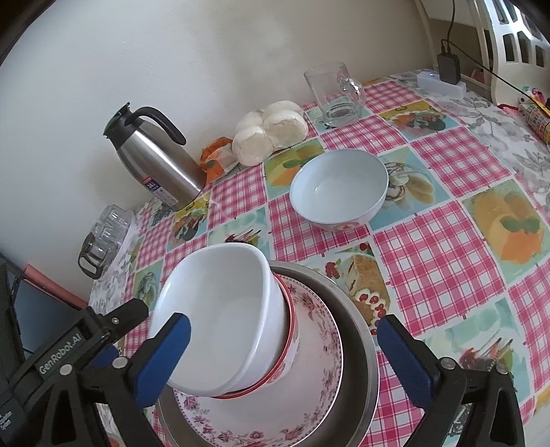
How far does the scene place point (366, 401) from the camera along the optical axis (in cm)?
11.0

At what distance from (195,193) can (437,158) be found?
19.03 inches

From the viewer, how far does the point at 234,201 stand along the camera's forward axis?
403 millimetres

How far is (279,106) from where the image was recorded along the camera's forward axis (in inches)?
15.89

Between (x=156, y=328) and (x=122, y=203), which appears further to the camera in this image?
(x=122, y=203)

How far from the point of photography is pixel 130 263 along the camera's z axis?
50.2 centimetres

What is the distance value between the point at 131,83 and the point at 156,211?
0.39 m

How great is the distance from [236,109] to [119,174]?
1.424ft

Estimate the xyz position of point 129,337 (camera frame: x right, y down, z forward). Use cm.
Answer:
(-30.9, 22.5, 35.0)

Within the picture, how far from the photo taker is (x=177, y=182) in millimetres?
464

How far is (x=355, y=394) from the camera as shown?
0.12m

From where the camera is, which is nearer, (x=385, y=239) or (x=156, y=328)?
(x=156, y=328)

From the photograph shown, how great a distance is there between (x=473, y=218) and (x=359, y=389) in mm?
222

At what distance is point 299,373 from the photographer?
0.16 metres

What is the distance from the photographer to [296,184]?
272 millimetres

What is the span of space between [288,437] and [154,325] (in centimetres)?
14.3

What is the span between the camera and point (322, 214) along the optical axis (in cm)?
25.7

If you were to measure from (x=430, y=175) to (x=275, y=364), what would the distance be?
28.8 cm

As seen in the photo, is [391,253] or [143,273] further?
[143,273]

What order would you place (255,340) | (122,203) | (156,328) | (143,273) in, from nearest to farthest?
(255,340)
(156,328)
(143,273)
(122,203)

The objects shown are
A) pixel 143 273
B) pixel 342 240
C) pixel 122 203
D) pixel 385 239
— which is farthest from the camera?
pixel 122 203

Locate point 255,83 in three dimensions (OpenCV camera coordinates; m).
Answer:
(-0.052, -0.369, 0.503)

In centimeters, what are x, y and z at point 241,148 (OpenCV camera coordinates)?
(-6.3, -14.2, 40.6)
